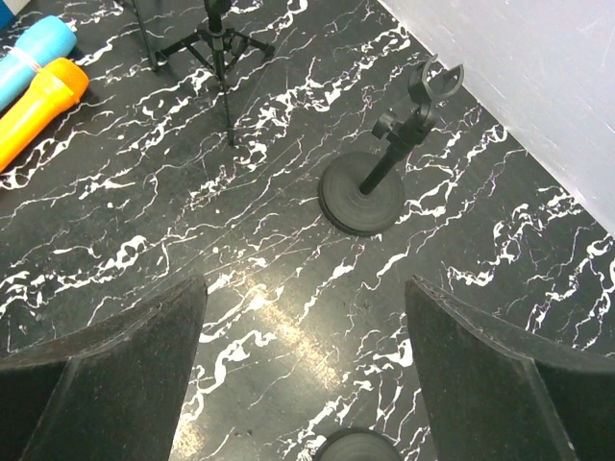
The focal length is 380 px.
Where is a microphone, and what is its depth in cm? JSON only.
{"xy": [59, 85], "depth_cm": 43.1}
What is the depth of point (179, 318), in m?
0.117
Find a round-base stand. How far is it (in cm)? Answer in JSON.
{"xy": [361, 215], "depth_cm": 47.7}
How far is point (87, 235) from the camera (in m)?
0.435
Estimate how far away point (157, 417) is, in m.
0.101
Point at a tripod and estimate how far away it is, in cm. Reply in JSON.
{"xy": [223, 40], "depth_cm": 43.0}
